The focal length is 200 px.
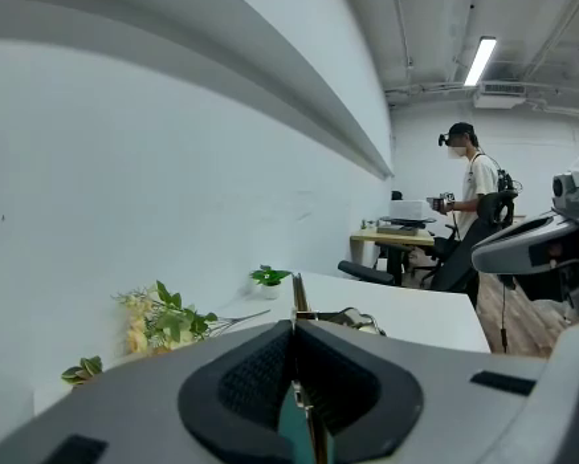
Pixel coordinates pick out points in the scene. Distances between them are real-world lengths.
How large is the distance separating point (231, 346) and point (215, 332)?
1.141 feet

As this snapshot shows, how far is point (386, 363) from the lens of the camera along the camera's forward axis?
61mm

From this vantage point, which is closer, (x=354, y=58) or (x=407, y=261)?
(x=354, y=58)

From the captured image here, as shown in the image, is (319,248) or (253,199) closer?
(253,199)

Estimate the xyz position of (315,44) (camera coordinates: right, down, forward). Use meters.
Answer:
(0.098, -0.682, 0.546)

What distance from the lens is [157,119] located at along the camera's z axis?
321mm

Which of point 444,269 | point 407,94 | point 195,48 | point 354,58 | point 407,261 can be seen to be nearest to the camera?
point 195,48

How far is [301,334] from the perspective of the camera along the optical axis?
0.103 meters

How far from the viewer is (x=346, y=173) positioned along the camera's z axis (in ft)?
4.515

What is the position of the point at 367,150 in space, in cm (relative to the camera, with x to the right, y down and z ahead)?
(73.6, -75.8, 169.9)

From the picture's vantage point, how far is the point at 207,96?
1.342 feet

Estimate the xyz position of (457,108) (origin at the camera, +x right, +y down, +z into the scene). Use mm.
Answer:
(3353, -2392, 2792)

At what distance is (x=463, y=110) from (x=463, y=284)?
14.183ft

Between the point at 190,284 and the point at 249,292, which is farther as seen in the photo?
the point at 249,292

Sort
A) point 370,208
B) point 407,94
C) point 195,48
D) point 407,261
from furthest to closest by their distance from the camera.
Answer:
1. point 407,94
2. point 407,261
3. point 370,208
4. point 195,48

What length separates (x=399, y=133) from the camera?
11.556ft

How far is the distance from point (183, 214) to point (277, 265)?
39.9 cm

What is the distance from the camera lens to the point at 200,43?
0.355 meters

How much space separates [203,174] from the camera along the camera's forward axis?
0.433 meters

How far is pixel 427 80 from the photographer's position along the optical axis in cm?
250.2

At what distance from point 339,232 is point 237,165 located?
0.927m

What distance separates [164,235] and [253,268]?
0.298 m

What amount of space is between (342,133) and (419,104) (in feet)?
11.773
